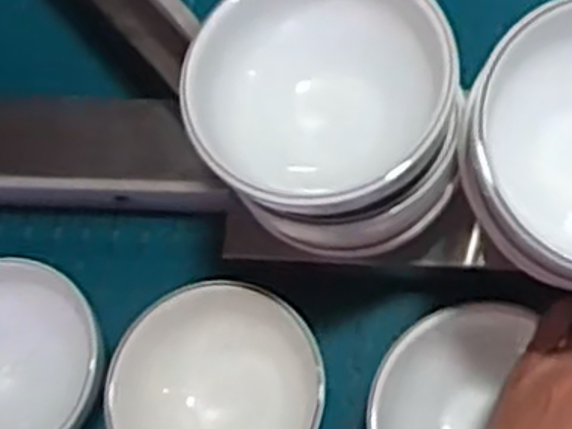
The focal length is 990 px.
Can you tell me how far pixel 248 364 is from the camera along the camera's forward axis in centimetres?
54.8

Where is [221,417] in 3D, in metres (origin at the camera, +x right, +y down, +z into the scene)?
(-0.035, 0.111, 0.546)

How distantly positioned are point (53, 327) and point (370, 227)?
22.7 cm

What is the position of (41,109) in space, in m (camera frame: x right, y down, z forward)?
(-0.146, -0.062, 0.611)

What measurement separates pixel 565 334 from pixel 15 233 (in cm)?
34.3

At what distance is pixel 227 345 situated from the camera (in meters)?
0.545

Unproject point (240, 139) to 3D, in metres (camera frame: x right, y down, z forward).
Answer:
(-0.020, -0.033, 0.444)

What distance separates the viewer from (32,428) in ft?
1.938

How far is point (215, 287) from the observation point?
538 millimetres

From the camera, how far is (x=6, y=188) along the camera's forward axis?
617 mm

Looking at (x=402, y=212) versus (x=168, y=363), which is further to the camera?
(x=168, y=363)

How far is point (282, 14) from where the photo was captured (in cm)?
44.0

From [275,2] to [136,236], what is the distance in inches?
8.62

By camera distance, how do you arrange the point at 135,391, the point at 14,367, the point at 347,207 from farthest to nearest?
the point at 14,367 → the point at 135,391 → the point at 347,207

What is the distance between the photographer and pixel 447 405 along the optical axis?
51.0cm

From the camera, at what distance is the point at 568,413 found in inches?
16.24

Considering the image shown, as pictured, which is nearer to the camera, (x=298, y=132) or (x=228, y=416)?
(x=298, y=132)

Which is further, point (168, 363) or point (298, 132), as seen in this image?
point (168, 363)

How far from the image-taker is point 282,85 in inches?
17.58

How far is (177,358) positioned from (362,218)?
0.152m

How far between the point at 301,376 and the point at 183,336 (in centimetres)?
6.9

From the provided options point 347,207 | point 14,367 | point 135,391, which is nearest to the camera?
point 347,207
